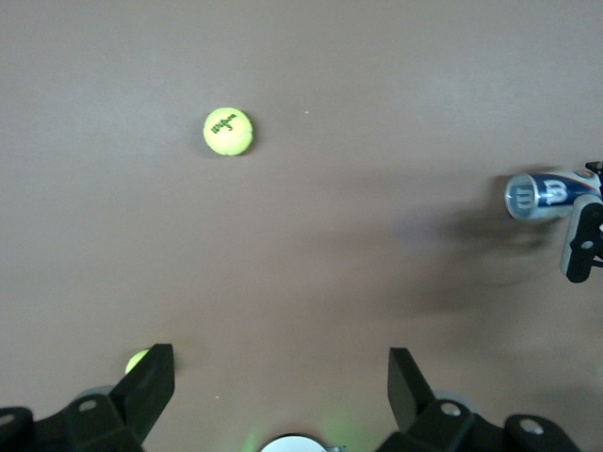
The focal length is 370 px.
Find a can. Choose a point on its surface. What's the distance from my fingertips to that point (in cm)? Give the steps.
Where the fingertips would meet: at (281, 367), depth ≈ 16.4 cm
Can: at (545, 195), depth ≈ 53.5 cm
Forward = object depth − fingertip depth = 53.5 − 16.4 = 37.1 cm
Right of the fingertips ≈ 36.6 cm
Down from the fingertips ≈ -11.3 cm
Total distance = √(forward² + right² + down²) = √(37.1² + 36.6² + (-11.3)²) = 53.3 cm
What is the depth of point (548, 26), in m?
0.565
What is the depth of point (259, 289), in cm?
62.8
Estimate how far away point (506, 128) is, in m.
0.597
